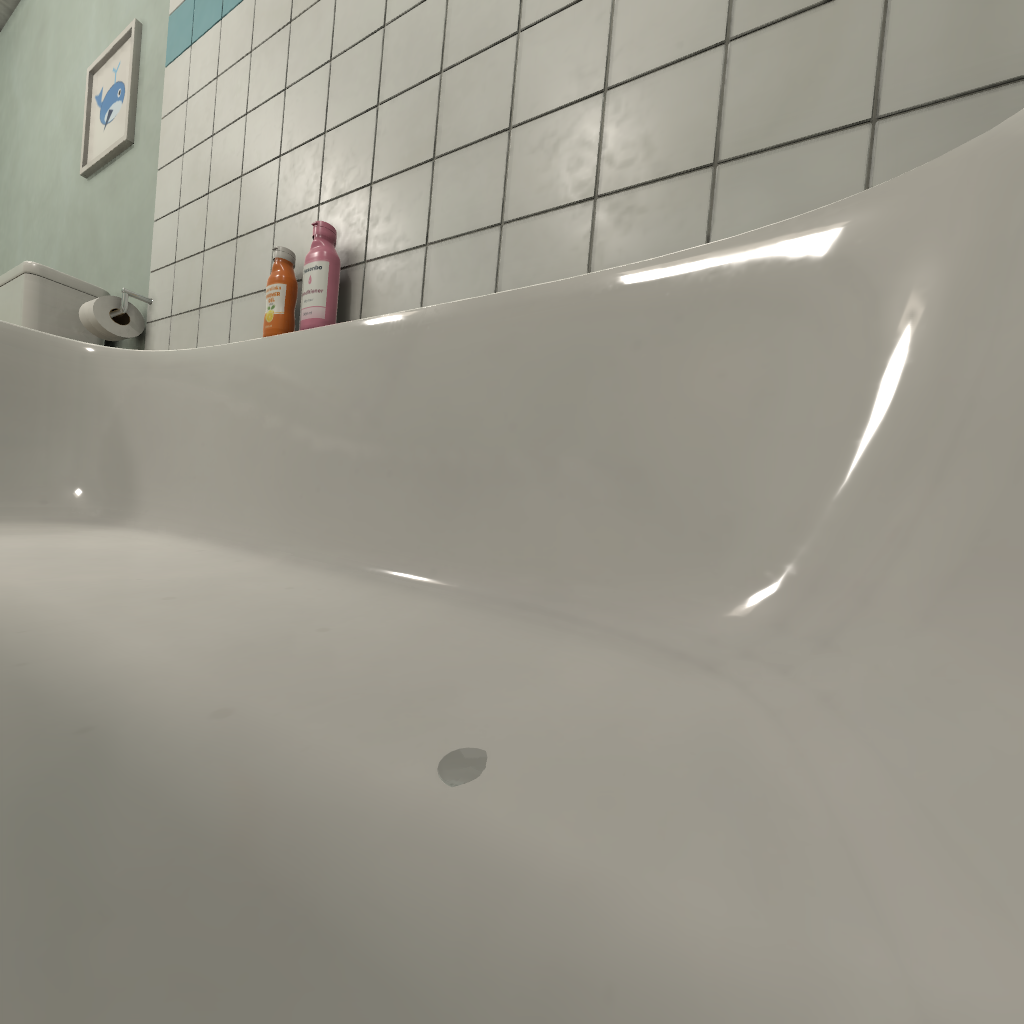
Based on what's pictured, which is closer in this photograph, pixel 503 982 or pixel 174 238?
pixel 503 982

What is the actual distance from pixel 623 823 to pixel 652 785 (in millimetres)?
30

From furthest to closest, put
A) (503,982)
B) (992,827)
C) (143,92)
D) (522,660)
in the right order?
(143,92), (522,660), (992,827), (503,982)

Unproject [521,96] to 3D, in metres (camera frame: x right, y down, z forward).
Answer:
(0.015, -0.649, 0.592)

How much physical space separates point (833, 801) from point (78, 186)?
100.26 inches

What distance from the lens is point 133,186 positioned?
121.5cm

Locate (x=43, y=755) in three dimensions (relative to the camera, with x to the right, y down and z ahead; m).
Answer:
(-0.209, 0.109, 0.169)

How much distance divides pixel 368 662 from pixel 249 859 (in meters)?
0.163

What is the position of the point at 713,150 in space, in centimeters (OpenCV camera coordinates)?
(25.0, -44.9, 47.1)

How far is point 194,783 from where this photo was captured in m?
0.160

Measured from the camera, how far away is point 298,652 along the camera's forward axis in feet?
0.978

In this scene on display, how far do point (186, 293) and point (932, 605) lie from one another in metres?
1.526

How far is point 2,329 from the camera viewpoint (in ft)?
2.601

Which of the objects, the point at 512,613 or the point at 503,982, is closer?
the point at 503,982

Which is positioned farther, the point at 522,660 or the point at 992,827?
the point at 522,660

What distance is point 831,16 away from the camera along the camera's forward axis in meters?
0.422

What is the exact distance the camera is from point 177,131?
107.2cm

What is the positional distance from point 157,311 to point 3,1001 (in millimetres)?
1524

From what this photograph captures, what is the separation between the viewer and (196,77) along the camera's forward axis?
1.033 m

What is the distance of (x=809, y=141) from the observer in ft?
1.405

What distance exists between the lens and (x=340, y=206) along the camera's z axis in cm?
76.7

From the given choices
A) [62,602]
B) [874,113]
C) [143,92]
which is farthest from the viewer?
[143,92]

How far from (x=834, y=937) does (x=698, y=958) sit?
0.133 feet
